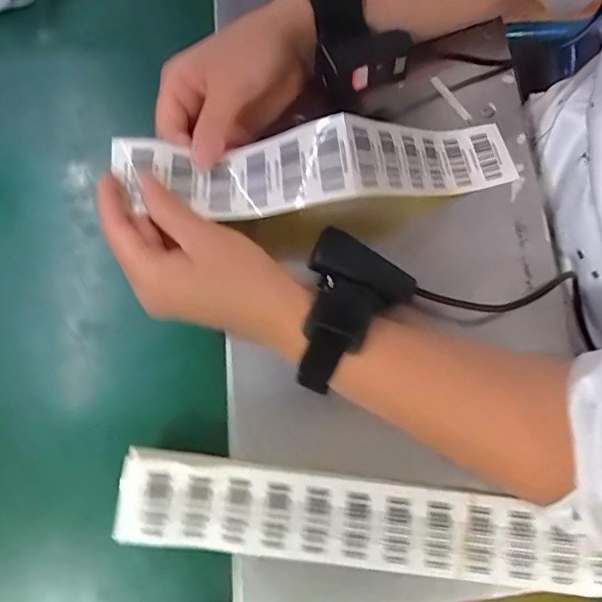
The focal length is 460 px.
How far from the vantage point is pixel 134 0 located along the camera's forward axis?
1.365 ft

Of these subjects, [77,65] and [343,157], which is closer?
[343,157]

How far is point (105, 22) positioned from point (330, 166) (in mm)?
290

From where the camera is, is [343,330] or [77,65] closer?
[343,330]

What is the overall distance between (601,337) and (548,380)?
0.139 metres

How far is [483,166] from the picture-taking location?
35.1 cm

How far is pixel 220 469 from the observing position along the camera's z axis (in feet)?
0.976

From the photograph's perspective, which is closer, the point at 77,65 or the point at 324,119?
the point at 324,119

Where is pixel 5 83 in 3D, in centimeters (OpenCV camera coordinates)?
(-25.8, -19.0, 39.9)

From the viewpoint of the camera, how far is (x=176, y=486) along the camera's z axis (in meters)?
0.292

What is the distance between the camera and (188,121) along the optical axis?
312 mm

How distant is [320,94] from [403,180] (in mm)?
108

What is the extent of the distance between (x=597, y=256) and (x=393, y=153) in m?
0.182

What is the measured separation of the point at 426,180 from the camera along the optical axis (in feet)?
1.066

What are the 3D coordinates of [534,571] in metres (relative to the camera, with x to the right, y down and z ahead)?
(0.144, 0.167, 0.283)

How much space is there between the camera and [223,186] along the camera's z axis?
30.6cm

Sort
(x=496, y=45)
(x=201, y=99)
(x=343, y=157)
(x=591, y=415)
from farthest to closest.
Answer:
(x=496, y=45) → (x=201, y=99) → (x=343, y=157) → (x=591, y=415)

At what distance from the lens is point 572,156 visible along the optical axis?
15.41 inches

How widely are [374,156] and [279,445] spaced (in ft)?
0.713

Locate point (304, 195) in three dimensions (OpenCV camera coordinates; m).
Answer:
(0.002, -0.066, 0.286)

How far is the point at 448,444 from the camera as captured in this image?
0.887 feet

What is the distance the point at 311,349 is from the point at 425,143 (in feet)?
0.595

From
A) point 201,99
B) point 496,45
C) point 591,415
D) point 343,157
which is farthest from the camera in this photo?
point 496,45
